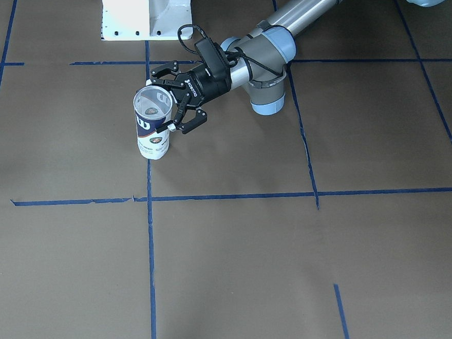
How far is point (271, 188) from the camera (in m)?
0.855
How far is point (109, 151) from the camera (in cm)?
88.1
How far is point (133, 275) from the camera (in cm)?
76.5
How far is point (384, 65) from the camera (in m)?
1.031
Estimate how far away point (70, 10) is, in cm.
106.7
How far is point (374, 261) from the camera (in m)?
0.801
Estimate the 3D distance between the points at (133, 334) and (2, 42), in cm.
84.7
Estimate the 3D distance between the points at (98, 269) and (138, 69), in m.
0.539
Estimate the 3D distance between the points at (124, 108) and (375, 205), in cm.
66.7
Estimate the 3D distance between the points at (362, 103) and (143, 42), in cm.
63.4
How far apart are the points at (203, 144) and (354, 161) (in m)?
0.384
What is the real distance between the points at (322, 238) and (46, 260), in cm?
62.2
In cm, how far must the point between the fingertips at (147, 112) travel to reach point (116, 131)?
20.7
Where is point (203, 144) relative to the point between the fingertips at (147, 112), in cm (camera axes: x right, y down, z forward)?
12.8, 6.0, 17.5
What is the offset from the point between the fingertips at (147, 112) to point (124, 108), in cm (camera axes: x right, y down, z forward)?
-7.7, -3.6, 21.2
